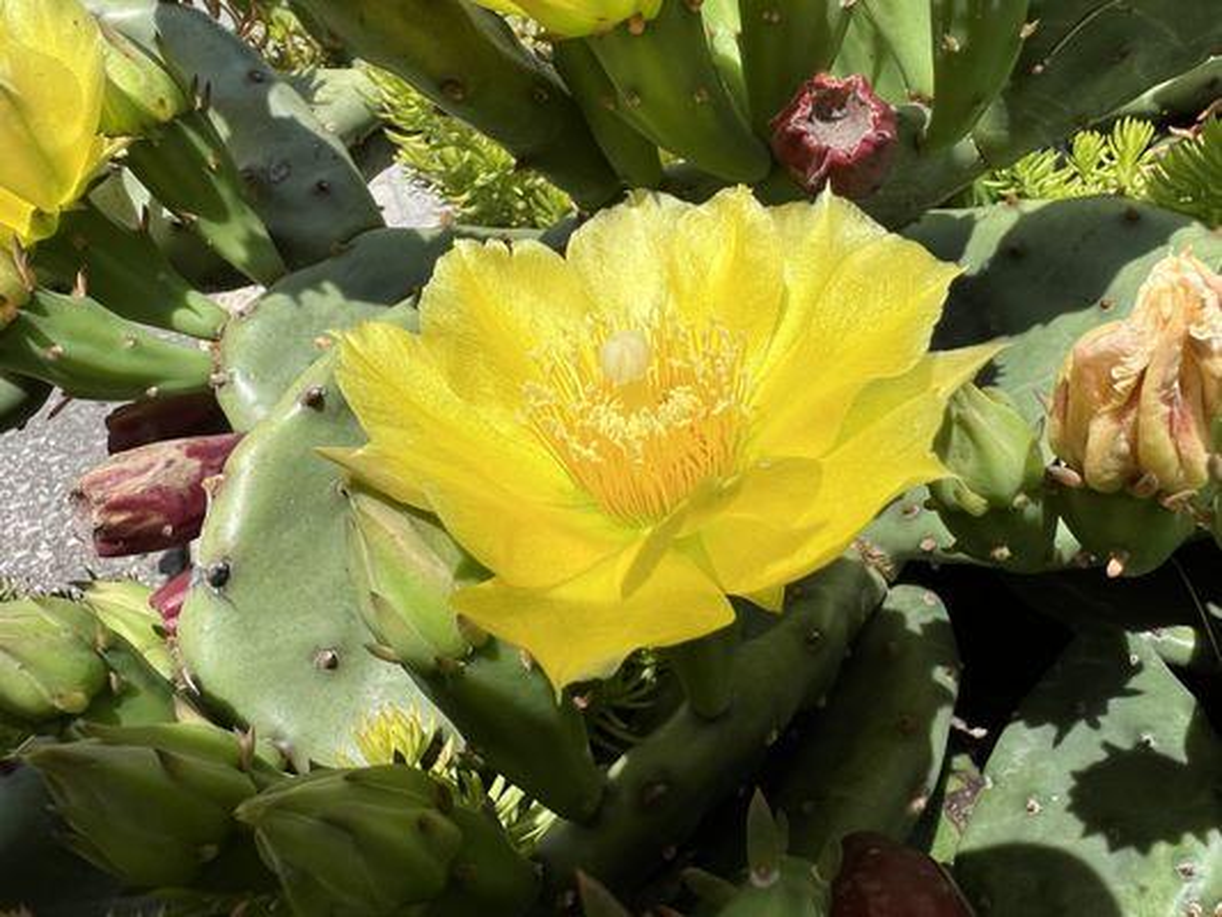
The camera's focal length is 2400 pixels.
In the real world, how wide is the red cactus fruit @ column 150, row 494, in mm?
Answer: Approximately 19 millimetres
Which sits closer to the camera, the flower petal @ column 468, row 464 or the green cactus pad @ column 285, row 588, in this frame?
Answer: The flower petal
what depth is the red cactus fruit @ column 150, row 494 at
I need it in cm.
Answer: Approximately 41.8 centimetres
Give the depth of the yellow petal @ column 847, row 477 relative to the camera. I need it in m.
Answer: Approximately 0.272 metres
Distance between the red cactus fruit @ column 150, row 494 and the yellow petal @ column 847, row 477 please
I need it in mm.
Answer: Approximately 180 millimetres
